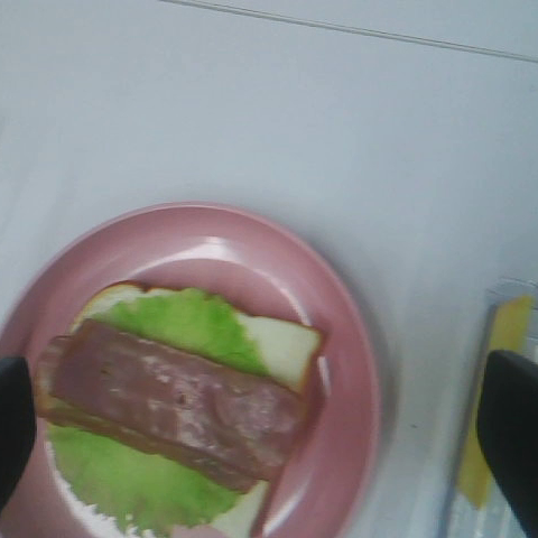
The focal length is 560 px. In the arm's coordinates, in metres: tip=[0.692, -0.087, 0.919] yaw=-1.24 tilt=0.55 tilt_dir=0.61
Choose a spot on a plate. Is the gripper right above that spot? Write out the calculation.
Plate: at (220, 249)
Where the gripper would land: (299, 364)
Offset right in the image: about -0.046 m
Offset up in the image: about 0.063 m
Image right, in the arm's axes = (cos(yaw), sin(yaw)) = (cos(-1.24), sin(-1.24)) = (0.325, -0.946)
Image up, in the arm's axes = (-sin(yaw), cos(yaw)) = (0.946, 0.325)
Move = offset right * image right + offset up * image up = -0.046 * (0.325, -0.946) + 0.063 * (0.946, 0.325) = (0.045, 0.064) m
New position = tip + move = (0.692, -0.087) + (0.045, 0.064) = (0.737, -0.023) m
Distance to move = sqrt(0.045^2 + 0.064^2) = 0.078 m
Lined up (within 0.02 m)? 0.078 >= 0.02, so no
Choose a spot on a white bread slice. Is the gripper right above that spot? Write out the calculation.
White bread slice: at (289, 344)
Where the gripper would land: (299, 364)
Offset right in the image: about -0.005 m
Offset up in the image: about 0.010 m
Image right, in the arm's axes = (cos(yaw), sin(yaw)) = (cos(-1.24), sin(-1.24)) = (0.325, -0.946)
Image up, in the arm's axes = (-sin(yaw), cos(yaw)) = (0.946, 0.325)
Move = offset right * image right + offset up * image up = -0.005 * (0.325, -0.946) + 0.010 * (0.946, 0.325) = (0.008, 0.008) m
New position = tip + move = (0.692, -0.087) + (0.008, 0.008) = (0.700, -0.079) m
Distance to move = sqrt(0.008^2 + 0.008^2) = 0.011 m
Lined up (within 0.02 m)? 0.011 < 0.02, so yes
